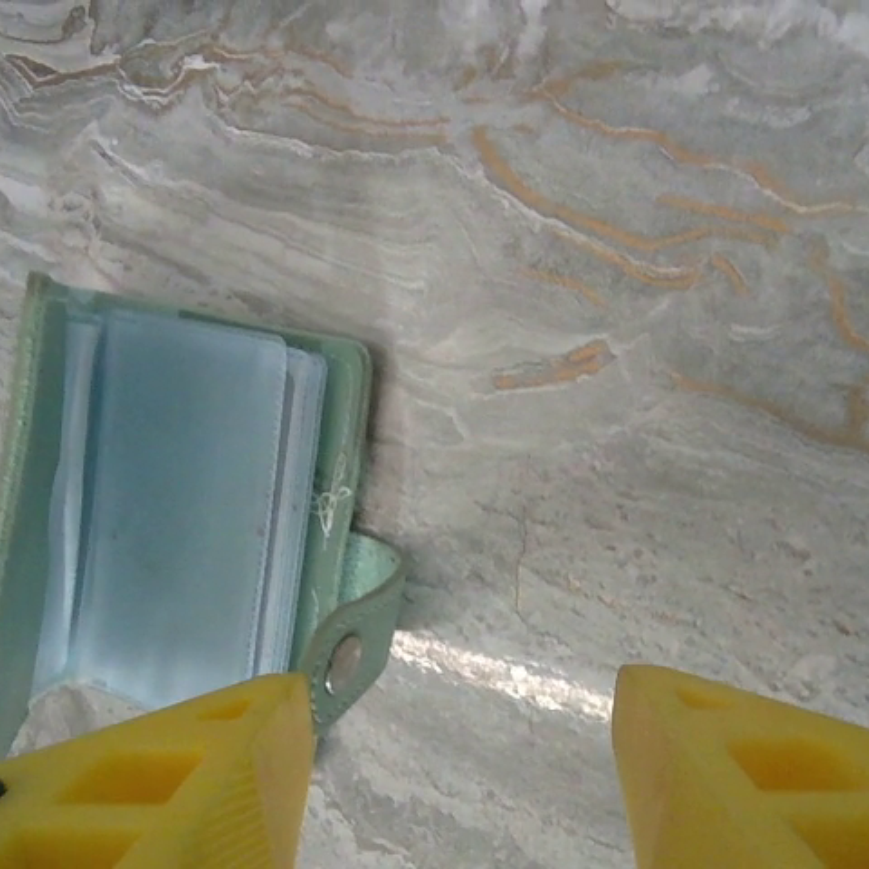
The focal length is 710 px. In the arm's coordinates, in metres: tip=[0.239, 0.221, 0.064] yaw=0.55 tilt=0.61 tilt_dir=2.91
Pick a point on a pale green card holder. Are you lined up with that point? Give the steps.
Pale green card holder: pixel (156, 574)
Where the gripper would land if lowered vertically: (574, 608)
Gap right in the picture ≈ -0.100 m
Gap up in the picture ≈ 0.001 m
Picture right, in the arm's axes = (cos(yaw), sin(yaw)) = (cos(0.55), sin(0.55)) = (0.853, 0.523)
Picture up, in the arm's axes = (-sin(yaw), cos(yaw)) = (-0.523, 0.853)
Move = gap right × picture right + gap up × picture up = -0.100 × (0.853, 0.523) + 0.001 × (-0.523, 0.853) = (-0.086, -0.051) m
Goal = tip + move = (0.239, 0.221) + (-0.086, -0.051) = (0.153, 0.170) m
Length of the move = √((-0.086)² + (-0.051)²) = 0.100 m
Lined up (within 0.02 m)? 0.100 ≥ 0.02, so no
